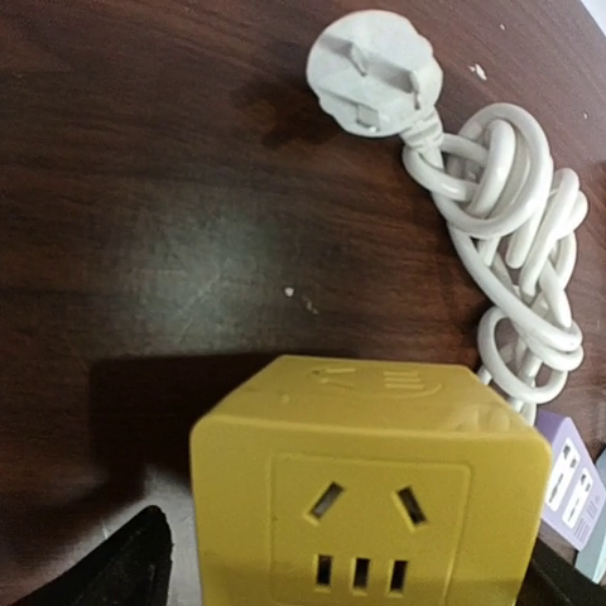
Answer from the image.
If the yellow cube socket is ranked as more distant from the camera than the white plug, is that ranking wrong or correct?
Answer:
Wrong
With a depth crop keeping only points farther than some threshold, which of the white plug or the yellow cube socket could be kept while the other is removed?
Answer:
The white plug
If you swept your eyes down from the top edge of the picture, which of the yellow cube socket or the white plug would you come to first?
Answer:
The white plug
